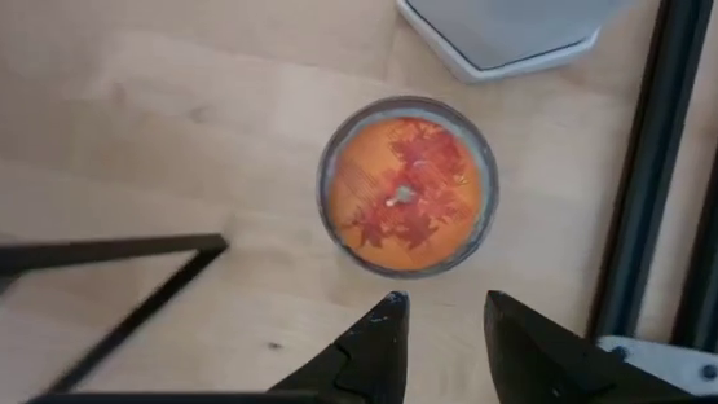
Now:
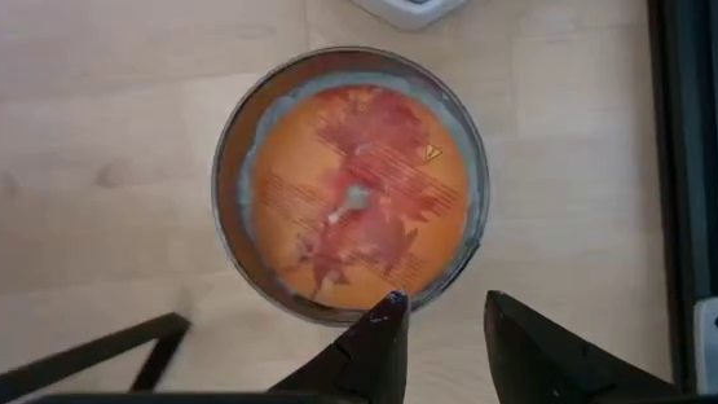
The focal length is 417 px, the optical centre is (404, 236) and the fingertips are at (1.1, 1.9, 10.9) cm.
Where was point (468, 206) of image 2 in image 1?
[475, 221]
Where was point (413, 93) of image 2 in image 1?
[462, 138]
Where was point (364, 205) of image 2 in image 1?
[408, 200]
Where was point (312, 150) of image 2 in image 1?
[383, 154]
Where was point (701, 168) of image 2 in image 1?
[632, 246]
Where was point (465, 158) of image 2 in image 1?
[483, 191]
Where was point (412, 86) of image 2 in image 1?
[463, 133]
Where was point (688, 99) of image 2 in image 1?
[639, 196]
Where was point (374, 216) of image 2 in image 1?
[412, 210]
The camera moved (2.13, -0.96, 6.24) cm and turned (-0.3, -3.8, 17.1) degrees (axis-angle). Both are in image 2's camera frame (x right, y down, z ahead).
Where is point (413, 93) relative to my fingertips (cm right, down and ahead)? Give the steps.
Match in image 1: (462, 138)
Lens distortion: small
With the camera's turn undone = (462, 138) rotated by (0.3, 3.8, -17.1) degrees = (458, 118)
Shift in x = 458 - 413 = 45 px
Pixels from centre = 458 - 404 = 54 px
Depth = (focal length * move right - pixels from centre * move ahead) / shift = (417 * 2.13 - 54 * 6.24) / 45 = (888.21 - 336.96) / 45 = 551.25 / 45 = 12.2 cm
Right of the camera = (x - centre x) * depth / focal length = (413 - 404) * 12.2 / 417 = 0.3 cm
Down from the camera = (y - centre y) * depth / focal length = (93 - 236) * 12.2 / 417 = -4.2 cm
Offset = (right, down, depth) - fingertips = (0.3, -4.2, 12.2) - (1.1, 1.9, 10.9) = (-0.8, -6.1, 1.3) cm
Is that point where the fingertips would close? no
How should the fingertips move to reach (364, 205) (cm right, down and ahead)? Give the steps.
Match in image 1: (408, 200)
Lens distortion: small
With the camera's turn undone = (408, 200) rotated by (0.3, 3.8, -17.1) degrees = (424, 194)
Shift in x = 424 - 364 = 60 px
Pixels from centre = 424 - 404 = 20 px
Depth = (focal length * move right - pixels from centre * move ahead) / shift = (417 * 2.13 - 20 * 6.24) / 60 = (888.21 - 124.8) / 60 = 763.41 / 60 = 12.7 cm
Right of the camera = (x - centre x) * depth / focal length = (364 - 404) * 12.7 / 417 = -1.2 cm
Down from the camera = (y - centre y) * depth / focal length = (205 - 236) * 12.7 / 417 = -0.9 cm
Offset = (right, down, depth) - fingertips = (-1.2, -0.9, 12.7) - (1.1, 1.9, 10.9) = (-2.3, -2.8, 1.8) cm
Is that point where the fingertips would close? no
